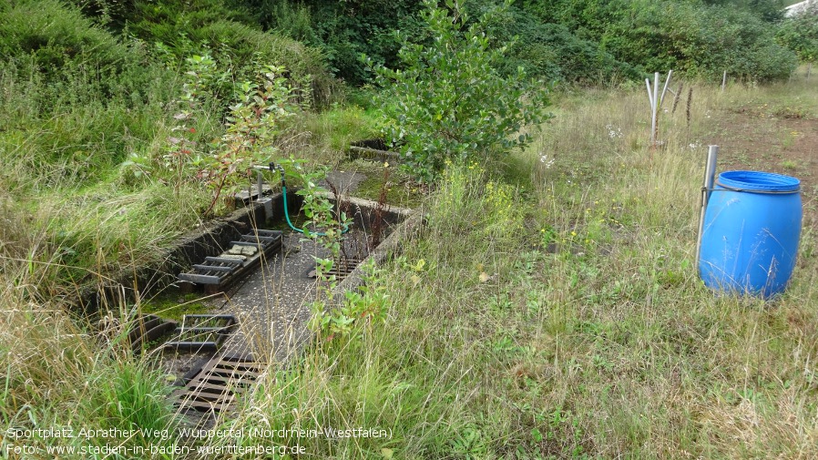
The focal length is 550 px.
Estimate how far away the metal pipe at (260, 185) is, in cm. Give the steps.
Edge pixels: (259, 170), (260, 200)
Real size ~ 25.1 cm
Size in pixels = sqrt((260 - 259)**2 + (200 - 170)**2) = 30 px
Depth = focal length * real size / size in pixels = 550 * 25.1 / 30 = 460.2 cm
